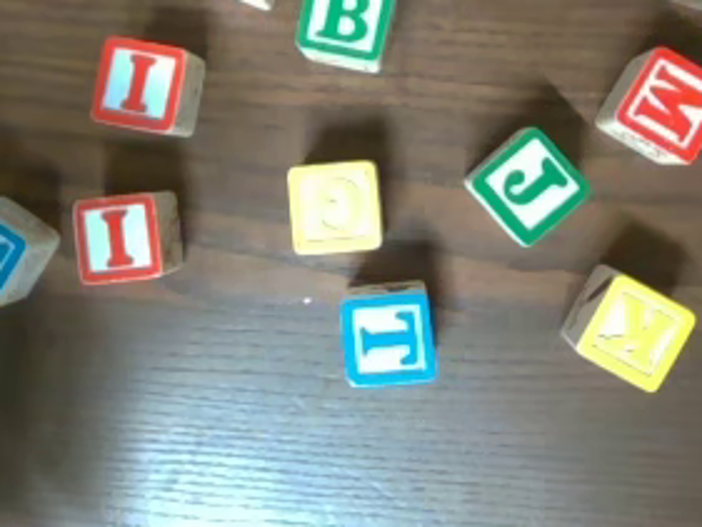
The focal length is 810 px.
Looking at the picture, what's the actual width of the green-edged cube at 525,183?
3.2 centimeters
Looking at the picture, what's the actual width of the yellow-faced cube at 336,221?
3.0 centimeters
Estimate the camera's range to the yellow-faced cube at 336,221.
27.8 centimeters
